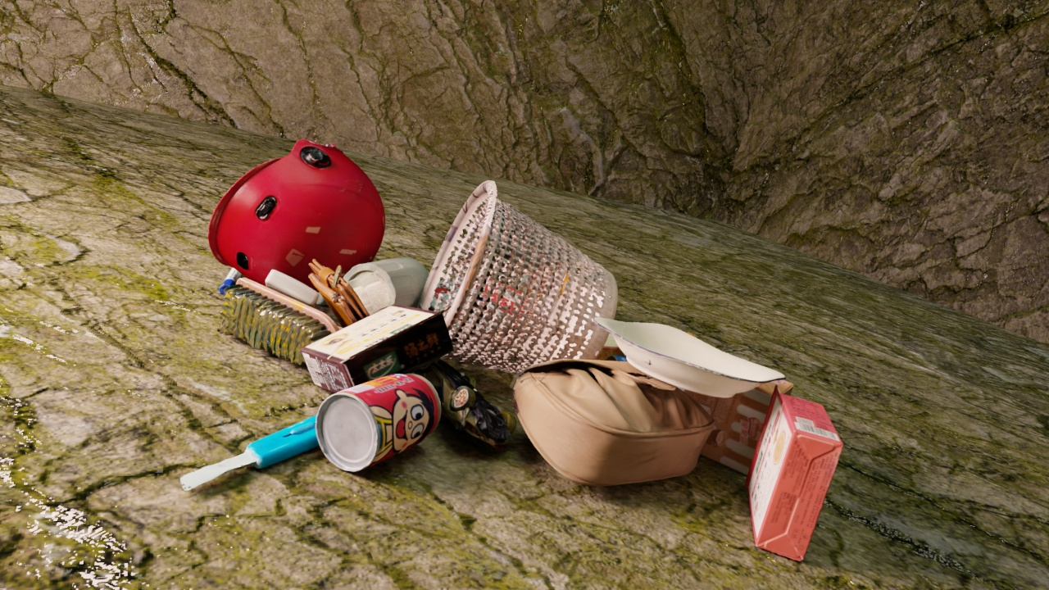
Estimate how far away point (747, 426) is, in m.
0.791
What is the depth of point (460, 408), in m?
0.720
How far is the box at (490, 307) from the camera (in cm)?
110.1
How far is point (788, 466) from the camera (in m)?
0.667
